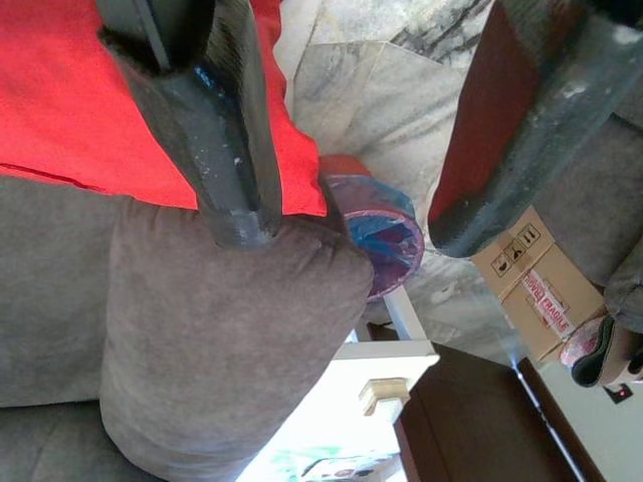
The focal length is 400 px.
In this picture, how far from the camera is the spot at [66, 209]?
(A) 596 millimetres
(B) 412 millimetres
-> B
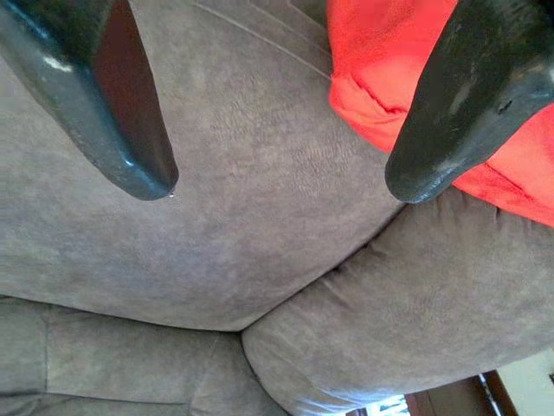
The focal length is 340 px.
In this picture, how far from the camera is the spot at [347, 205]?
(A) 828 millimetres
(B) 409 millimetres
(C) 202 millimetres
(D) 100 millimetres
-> B
